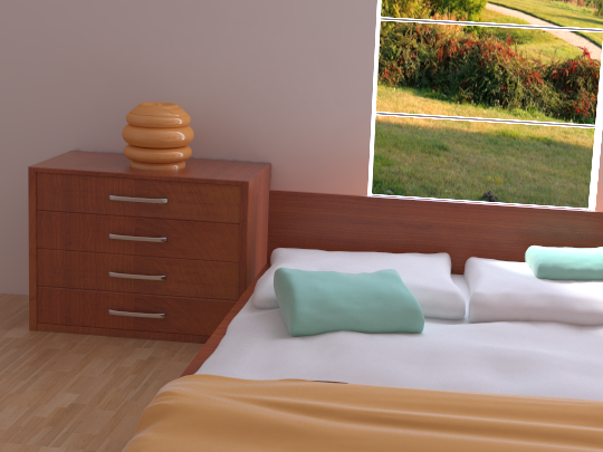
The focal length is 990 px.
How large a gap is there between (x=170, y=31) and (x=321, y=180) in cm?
83

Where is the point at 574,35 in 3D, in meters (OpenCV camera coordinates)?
(1.59, -1.11, 5.63)

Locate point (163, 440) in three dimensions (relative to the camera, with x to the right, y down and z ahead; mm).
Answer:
(-294, 460, 2199)

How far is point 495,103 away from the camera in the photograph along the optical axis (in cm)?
580

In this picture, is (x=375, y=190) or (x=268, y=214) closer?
(x=268, y=214)

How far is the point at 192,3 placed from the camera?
3861mm

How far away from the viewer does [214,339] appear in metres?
2.94

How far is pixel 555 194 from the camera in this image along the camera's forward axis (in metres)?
5.86

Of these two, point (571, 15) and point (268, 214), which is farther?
point (571, 15)

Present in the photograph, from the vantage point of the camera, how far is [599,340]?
9.63 feet

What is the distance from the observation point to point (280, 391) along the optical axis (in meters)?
2.44

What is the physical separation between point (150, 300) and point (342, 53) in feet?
3.88

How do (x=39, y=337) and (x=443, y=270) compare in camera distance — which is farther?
(x=39, y=337)

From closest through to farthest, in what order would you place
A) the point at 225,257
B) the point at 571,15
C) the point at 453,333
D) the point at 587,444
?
the point at 587,444, the point at 453,333, the point at 225,257, the point at 571,15

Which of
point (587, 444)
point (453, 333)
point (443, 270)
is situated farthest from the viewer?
point (443, 270)

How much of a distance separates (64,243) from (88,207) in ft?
0.56

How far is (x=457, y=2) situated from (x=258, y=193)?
2530mm

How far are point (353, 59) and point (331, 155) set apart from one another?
39 cm

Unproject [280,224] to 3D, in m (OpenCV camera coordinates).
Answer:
(-0.08, -0.01, 3.74)

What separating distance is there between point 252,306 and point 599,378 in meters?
1.10

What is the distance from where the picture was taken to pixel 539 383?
2574 millimetres

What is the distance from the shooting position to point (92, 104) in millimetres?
4018

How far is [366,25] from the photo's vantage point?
377 cm
